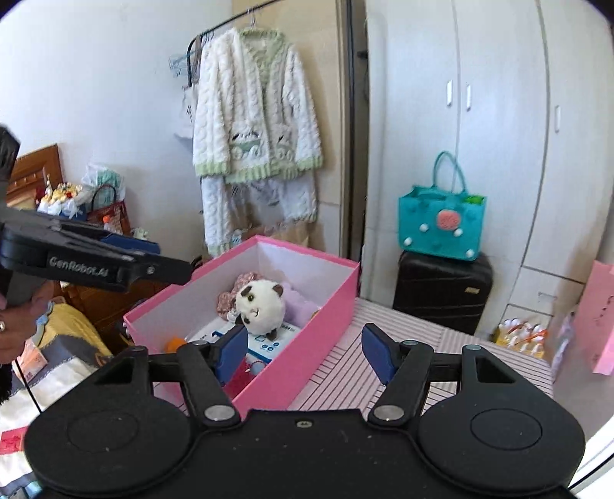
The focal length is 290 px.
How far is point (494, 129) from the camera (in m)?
0.762
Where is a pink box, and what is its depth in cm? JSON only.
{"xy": [327, 279], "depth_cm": 47.0}
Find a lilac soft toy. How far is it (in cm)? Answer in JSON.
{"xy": [299, 309], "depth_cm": 45.3}
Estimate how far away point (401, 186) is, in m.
1.062
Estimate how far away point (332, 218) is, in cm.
143.2
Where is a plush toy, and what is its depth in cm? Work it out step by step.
Pixel: (261, 307)
Edges: (251, 333), (269, 280)
Size in the image = √((269 - 251)² + (333 - 280)²) = 56 px
Actual size ≈ 7.8 cm
Depth = focal length × actual size / size in the image = 290 × 7.8 / 56 = 40.4 cm
